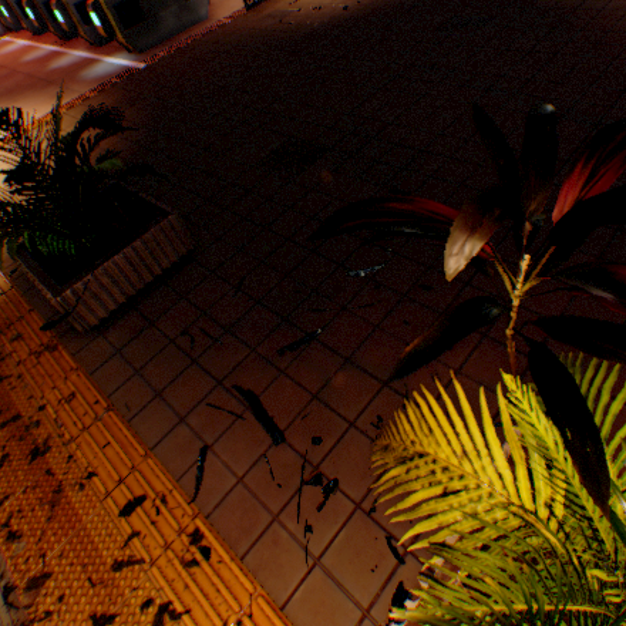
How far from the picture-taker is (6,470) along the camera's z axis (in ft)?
9.72

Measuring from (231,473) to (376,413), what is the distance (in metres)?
0.84

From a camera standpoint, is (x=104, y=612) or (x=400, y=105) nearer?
(x=104, y=612)

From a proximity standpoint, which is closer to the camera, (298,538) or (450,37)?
(298,538)

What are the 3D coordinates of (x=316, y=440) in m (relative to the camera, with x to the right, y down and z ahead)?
(0.02, 0.67, 2.54)

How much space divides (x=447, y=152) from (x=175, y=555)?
3.49m

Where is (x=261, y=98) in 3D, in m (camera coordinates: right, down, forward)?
(-0.66, -2.73, 5.54)

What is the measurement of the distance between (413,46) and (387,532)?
18.2ft

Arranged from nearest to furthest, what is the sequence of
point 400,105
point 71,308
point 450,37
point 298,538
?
point 298,538 → point 71,308 → point 400,105 → point 450,37

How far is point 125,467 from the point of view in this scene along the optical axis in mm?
2752

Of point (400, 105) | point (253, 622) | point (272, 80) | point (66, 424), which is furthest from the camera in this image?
point (272, 80)

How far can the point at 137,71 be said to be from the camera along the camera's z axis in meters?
7.42

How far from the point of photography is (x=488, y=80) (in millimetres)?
4441

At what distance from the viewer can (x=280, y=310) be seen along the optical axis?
3.20 m

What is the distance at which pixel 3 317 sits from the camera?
396cm

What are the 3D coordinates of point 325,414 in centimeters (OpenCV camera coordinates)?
(7, 55, 262)

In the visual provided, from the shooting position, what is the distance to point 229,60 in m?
6.73

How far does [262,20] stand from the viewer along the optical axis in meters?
7.67

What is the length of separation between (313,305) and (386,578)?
64.1 inches

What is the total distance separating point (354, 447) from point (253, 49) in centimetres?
662

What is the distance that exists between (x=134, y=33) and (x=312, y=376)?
8.03 m

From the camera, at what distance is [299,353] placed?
2.93 m
